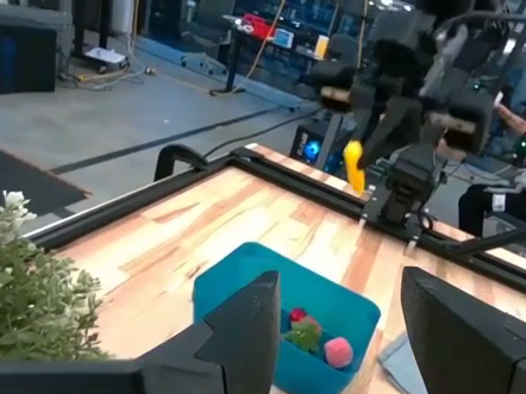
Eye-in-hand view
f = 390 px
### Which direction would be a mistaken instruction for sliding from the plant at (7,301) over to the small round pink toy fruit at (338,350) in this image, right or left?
left

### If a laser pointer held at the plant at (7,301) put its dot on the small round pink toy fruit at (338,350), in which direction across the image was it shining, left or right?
right

